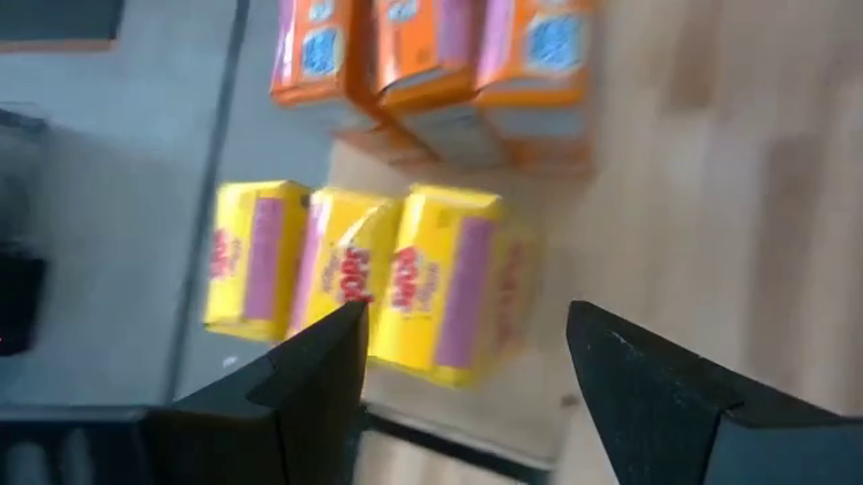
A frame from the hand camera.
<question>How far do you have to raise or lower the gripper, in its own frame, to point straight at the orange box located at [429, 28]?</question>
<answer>Go 7.7 cm up.</answer>
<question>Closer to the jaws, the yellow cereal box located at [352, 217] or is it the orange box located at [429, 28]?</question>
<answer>The yellow cereal box is nearer.</answer>
